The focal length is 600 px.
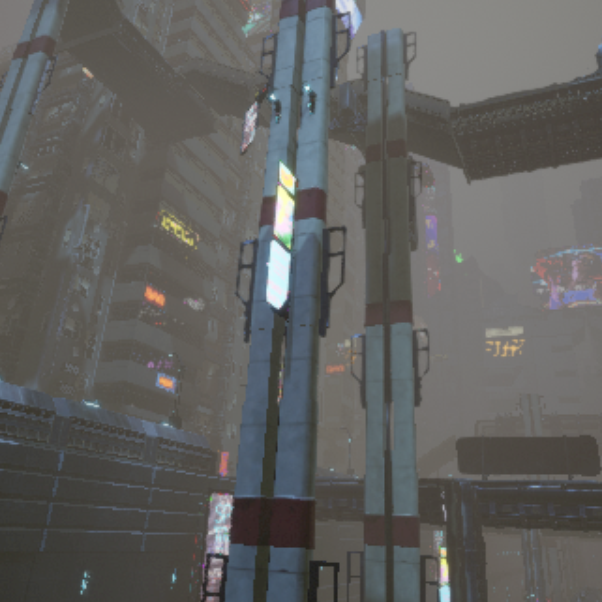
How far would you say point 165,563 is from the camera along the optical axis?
30.9 meters

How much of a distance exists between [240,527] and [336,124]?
80.4ft

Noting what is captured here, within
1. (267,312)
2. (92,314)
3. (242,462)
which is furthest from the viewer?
(92,314)

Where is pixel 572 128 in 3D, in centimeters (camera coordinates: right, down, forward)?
(1395, -893, 2965)

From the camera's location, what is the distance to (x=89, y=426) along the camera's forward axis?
27.4m

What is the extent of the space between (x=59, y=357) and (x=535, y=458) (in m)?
29.7

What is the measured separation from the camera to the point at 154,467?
30.4 m

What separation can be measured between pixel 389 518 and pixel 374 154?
1747 centimetres

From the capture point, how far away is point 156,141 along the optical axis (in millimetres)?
48571

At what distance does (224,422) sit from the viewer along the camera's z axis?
182ft

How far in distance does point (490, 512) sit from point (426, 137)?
66.1ft

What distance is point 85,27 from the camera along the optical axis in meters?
38.1

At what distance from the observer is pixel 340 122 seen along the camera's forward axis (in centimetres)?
3419

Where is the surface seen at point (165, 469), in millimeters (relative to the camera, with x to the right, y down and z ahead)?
(-6648, 8094, 31070)

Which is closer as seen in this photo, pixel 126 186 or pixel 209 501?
pixel 209 501

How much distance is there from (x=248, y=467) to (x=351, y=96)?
79.5ft

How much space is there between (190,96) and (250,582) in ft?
121

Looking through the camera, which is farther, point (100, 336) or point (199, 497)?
point (100, 336)

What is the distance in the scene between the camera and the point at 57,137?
153 ft

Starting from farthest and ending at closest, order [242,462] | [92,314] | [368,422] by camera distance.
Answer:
[92,314] → [368,422] → [242,462]

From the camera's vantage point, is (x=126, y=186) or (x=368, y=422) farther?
(x=126, y=186)

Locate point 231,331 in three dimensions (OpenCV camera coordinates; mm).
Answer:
(-6566, 2510, 57885)

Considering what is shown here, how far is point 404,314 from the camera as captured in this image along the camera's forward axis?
27.7 m
